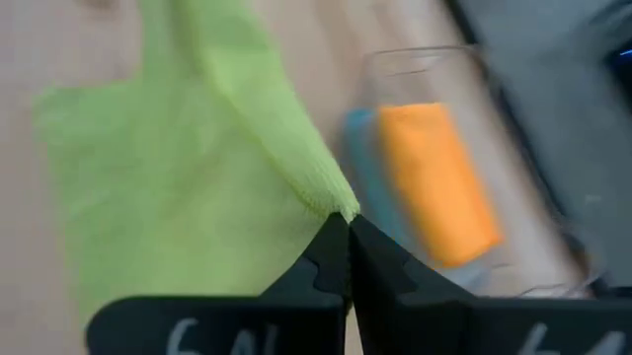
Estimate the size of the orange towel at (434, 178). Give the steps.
Real size: about 15.2 cm
Endpoints: (402, 107), (471, 259)
Apparent size = sqrt((471 - 402)^2 + (259 - 107)^2) = 167 px
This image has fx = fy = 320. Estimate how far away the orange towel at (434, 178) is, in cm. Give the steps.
Distance from the camera = focal length * real size / apparent size = 320 * 15.2 / 167 = 29.1 cm
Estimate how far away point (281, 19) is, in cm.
42.0
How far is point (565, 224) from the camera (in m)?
0.451
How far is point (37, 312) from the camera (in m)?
0.246
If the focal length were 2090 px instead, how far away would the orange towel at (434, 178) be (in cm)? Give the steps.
Distance from the camera = focal length * real size / apparent size = 2090 * 15.2 / 167 = 190.2 cm
